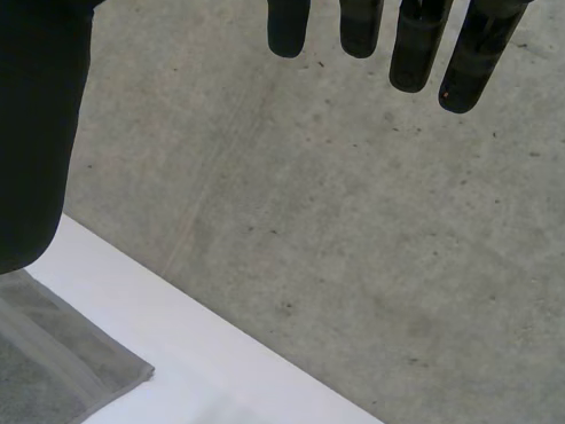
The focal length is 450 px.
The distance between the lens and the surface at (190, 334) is 635 millimetres.
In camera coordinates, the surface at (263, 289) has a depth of 720 millimetres.
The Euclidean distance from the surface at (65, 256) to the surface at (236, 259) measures 259 millimetres.
